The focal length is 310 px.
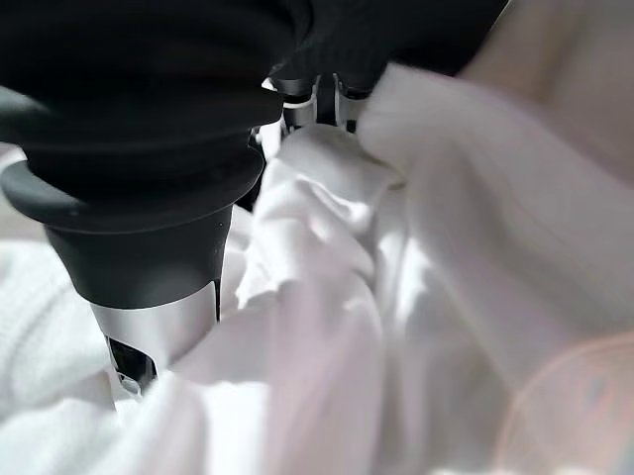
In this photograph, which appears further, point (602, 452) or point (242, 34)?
point (602, 452)

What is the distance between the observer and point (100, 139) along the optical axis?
4.6 cm

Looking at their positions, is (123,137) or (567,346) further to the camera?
(567,346)

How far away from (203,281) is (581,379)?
10.4 centimetres

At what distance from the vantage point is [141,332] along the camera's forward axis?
0.071 metres

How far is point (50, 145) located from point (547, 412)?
0.129m

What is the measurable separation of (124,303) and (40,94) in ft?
0.132

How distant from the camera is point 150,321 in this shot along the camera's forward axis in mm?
69

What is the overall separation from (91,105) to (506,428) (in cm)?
12.3

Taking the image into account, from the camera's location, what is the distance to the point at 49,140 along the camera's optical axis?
0.145 feet

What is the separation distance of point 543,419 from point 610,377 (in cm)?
2.1

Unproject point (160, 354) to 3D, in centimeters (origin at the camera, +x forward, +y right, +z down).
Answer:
(7.4, -3.3, 2.4)

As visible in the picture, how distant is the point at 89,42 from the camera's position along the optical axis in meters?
0.041

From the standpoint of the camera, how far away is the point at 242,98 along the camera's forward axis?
2.19 inches

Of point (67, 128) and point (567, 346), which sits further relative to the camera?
point (567, 346)

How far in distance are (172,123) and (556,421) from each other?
119 mm

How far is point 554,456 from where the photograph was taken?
0.085 meters

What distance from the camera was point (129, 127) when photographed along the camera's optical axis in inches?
1.82

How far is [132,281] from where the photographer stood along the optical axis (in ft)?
0.208

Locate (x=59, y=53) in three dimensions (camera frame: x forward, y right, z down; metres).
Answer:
(0.041, -0.032, -0.026)

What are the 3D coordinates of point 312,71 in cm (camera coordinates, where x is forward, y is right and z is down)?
(9.1, 0.3, -5.2)
